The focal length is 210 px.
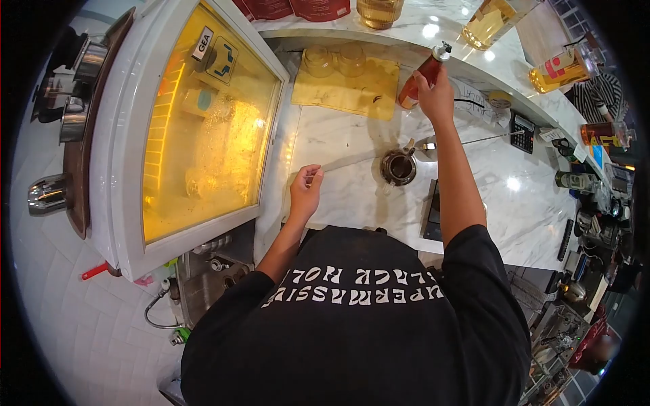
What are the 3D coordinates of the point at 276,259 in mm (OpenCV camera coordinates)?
(-117, 106, 438)

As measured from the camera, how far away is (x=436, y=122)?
33.1cm

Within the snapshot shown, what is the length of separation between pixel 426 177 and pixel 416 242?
201 millimetres

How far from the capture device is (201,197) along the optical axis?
482mm

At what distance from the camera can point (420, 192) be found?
0.576 metres

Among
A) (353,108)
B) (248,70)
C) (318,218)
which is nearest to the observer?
(248,70)

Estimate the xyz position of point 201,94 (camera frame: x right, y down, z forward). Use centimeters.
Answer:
(-30.8, -28.0, 37.3)

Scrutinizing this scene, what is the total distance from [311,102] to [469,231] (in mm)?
528

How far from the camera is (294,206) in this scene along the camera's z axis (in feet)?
1.587

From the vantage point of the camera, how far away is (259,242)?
2.133 feet

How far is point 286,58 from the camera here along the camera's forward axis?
0.538 meters

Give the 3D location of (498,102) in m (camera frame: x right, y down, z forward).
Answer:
(0.578, -0.371, 0.463)

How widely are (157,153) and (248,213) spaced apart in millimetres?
282

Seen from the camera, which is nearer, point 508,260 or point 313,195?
point 313,195

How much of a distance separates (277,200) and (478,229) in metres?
0.532

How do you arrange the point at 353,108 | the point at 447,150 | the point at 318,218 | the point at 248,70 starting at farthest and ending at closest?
1. the point at 318,218
2. the point at 353,108
3. the point at 248,70
4. the point at 447,150

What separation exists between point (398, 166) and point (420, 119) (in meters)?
0.170

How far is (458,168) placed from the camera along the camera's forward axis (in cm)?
31.2

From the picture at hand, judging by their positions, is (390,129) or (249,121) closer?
(249,121)

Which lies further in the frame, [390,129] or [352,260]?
[390,129]

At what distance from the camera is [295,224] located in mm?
462

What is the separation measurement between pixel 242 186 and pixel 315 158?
9.03 inches

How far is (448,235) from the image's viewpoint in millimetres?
335
